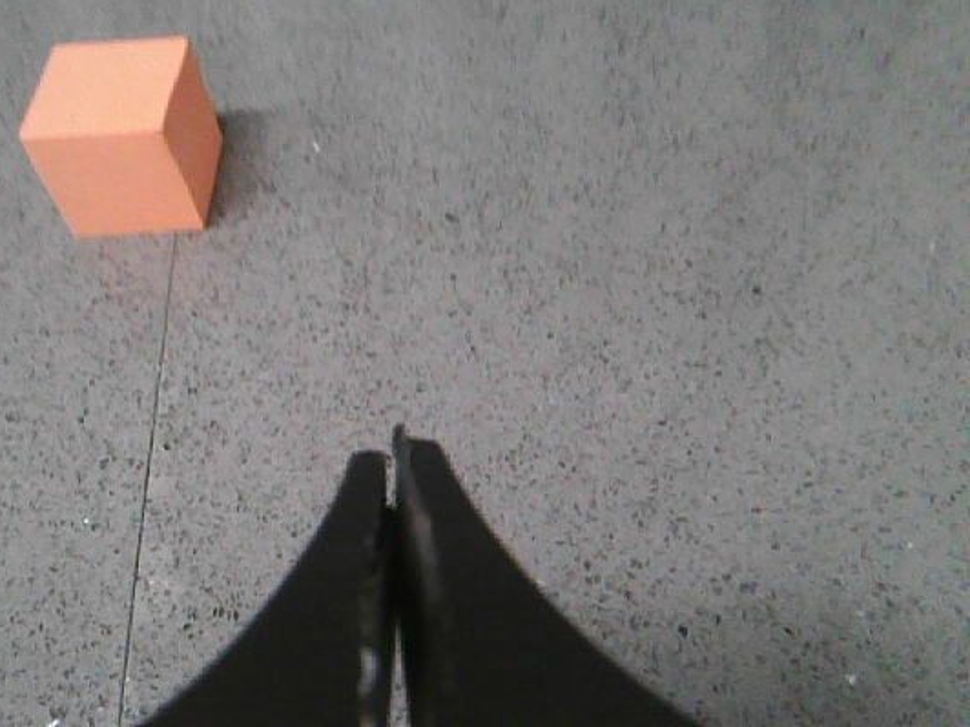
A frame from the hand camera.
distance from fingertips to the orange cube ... 28.0 cm
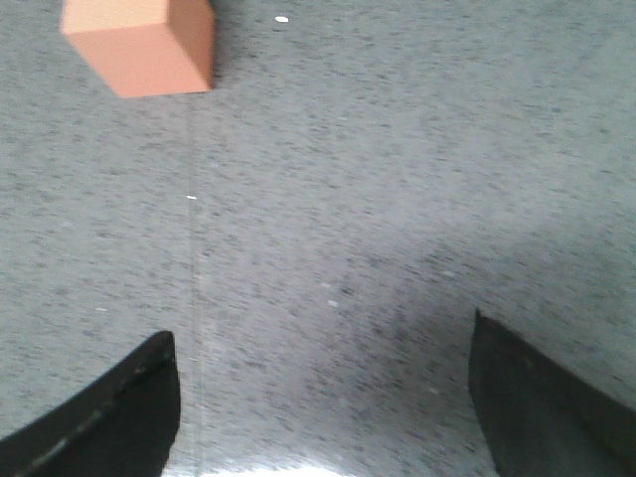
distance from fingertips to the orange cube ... 22.7 cm
